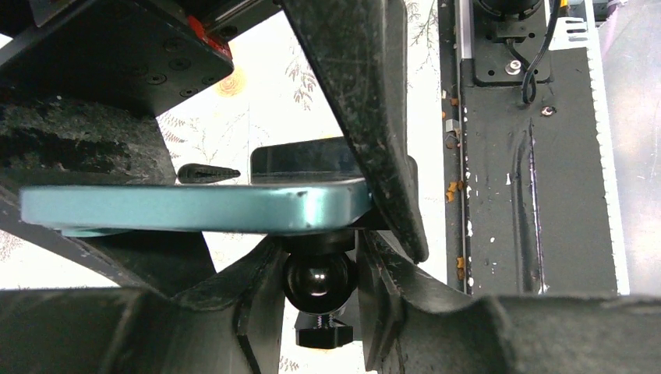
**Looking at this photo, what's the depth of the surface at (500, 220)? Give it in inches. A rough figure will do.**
12in

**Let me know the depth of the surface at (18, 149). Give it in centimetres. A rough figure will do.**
8cm

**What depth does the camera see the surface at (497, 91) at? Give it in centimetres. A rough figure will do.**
33cm

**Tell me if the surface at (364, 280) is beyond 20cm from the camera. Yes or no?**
no

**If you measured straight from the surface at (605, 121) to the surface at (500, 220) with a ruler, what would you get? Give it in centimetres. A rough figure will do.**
14cm

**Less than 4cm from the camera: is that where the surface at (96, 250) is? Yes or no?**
no

